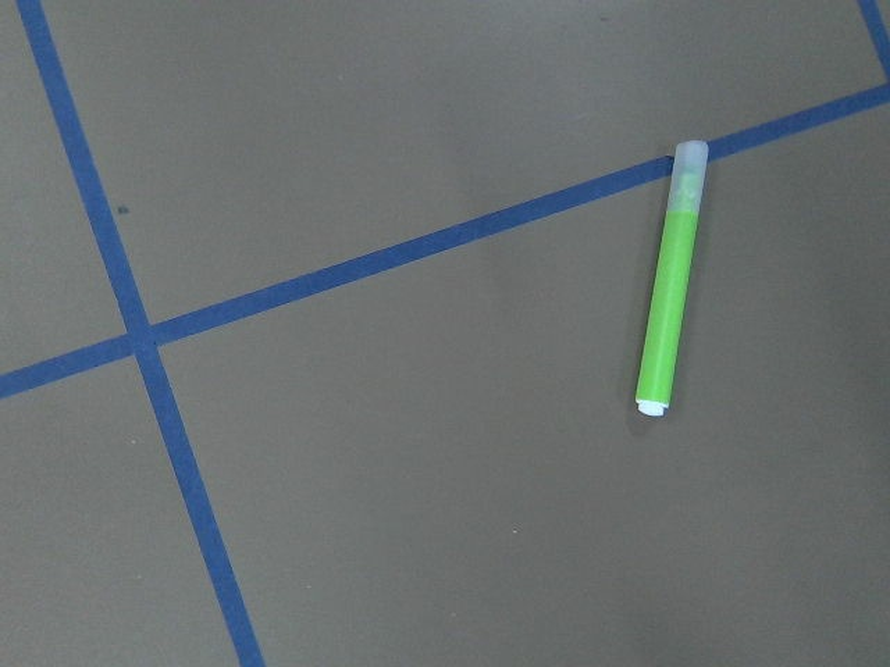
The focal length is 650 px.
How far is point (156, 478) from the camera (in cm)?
29.2
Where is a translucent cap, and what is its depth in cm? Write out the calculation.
Position in the image: (690, 159)
Edge pixels: (683, 209), (693, 141)
Size in pixels = sqrt((693 - 683)^2 + (209 - 141)^2) = 69 px
True size ≈ 3.5 cm
Depth = focal length * true size / size in pixels = 650 * 3.5 / 69 = 33.0 cm
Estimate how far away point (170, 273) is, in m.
0.30
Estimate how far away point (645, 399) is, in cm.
30.5
